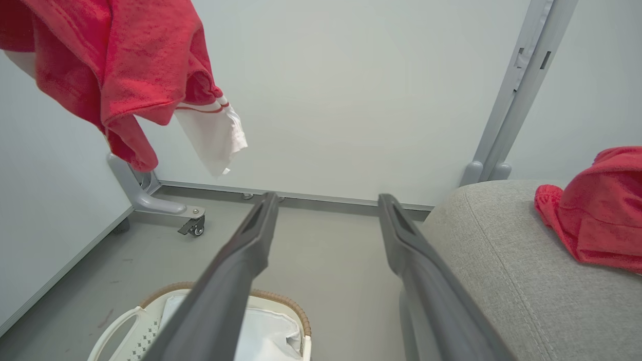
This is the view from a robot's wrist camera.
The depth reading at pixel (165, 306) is 431 millimeters.
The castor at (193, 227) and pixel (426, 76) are 708 millimeters apart.
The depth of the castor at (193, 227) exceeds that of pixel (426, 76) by 153 millimeters.
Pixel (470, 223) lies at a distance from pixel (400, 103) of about 345 millimeters.
